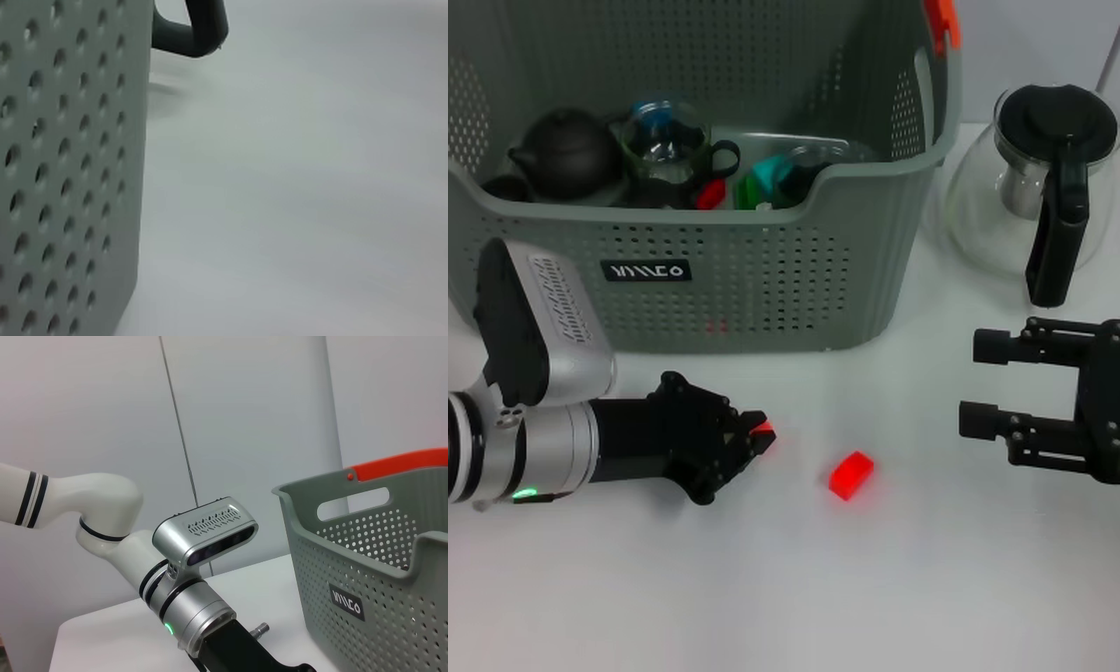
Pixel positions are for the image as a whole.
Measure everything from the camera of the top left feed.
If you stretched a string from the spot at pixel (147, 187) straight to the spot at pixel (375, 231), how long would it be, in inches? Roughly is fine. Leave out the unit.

3

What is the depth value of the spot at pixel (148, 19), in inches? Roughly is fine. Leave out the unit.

8

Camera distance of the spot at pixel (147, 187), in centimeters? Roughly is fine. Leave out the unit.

32

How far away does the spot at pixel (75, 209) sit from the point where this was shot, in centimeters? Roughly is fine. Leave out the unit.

19

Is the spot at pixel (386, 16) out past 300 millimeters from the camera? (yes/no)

yes

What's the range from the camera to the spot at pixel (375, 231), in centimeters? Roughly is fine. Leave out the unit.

31

